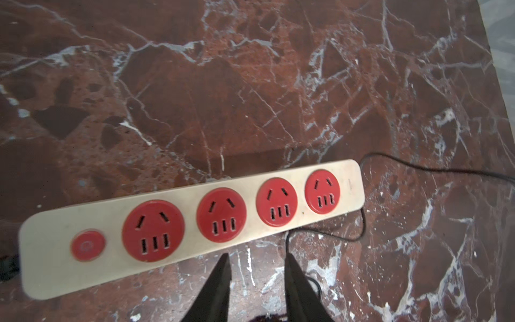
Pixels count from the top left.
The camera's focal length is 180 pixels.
which way to nudge the arm for the power strip seen at (x=58, y=273), left or right
(A) right
(B) left
B
In the wrist cam view, is the power strip seen at (x=58, y=273) up or down from where the gripper points, and by how much (centimeters)?
down by 1.2 centimeters
